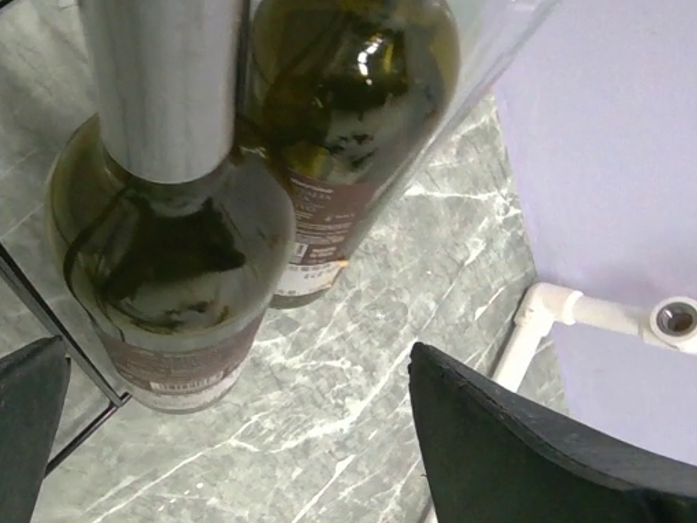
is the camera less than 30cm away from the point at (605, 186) nope
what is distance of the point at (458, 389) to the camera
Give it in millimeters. Roughly 117mm from the viewpoint.
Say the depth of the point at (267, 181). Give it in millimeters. Roughly 168mm from the viewpoint.
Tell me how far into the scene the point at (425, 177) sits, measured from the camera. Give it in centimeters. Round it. Its depth is about 48cm.
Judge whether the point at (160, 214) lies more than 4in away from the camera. yep
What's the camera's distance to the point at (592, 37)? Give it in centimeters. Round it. Maybe 44cm.
